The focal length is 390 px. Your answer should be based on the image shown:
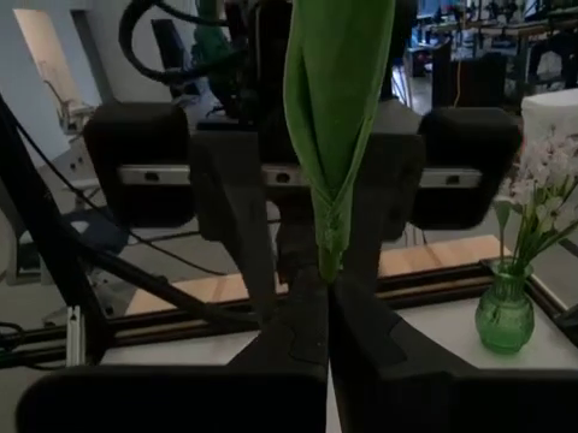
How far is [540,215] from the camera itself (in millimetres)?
418

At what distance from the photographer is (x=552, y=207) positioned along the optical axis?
16.12 inches

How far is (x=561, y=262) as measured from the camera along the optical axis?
6.650 feet

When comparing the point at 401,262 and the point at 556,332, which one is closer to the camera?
the point at 556,332

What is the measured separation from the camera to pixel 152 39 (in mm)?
4860

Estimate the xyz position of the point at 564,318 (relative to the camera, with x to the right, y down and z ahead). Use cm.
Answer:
(39.6, 14.7, 55.8)

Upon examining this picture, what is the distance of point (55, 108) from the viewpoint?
4.986 m

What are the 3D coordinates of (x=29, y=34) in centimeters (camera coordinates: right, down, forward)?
(-310.4, -217.9, 466.2)

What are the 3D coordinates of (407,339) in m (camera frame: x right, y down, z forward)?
(0.020, 0.021, 0.066)

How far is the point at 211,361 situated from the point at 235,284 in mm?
193

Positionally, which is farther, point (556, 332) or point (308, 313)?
point (556, 332)

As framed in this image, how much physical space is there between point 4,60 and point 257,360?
5.730 meters

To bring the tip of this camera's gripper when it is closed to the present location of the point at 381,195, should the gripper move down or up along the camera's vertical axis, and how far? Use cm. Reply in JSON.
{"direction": "up", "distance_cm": 2.7}

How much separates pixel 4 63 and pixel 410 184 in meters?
5.663

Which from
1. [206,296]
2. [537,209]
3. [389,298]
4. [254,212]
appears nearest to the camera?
[254,212]

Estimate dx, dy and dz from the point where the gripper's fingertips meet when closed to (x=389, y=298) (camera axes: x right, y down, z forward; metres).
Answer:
(0.162, 0.123, 0.563)

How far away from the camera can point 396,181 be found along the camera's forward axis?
0.158m

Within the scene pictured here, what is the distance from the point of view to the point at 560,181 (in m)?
0.397

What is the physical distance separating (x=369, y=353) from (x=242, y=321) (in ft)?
2.067

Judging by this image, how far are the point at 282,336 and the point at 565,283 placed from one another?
2285 mm

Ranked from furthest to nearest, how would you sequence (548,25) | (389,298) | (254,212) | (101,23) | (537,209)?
(101,23) > (548,25) > (389,298) > (537,209) > (254,212)

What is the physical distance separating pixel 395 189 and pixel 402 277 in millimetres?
591

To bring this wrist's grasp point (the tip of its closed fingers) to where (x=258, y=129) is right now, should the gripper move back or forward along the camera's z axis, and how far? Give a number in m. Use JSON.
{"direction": "forward", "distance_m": 0.068}

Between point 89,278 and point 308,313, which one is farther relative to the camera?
point 89,278

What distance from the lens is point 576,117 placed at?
243.8 cm

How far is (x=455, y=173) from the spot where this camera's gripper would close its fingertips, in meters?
0.104

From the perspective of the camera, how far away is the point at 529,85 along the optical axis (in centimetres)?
430.2
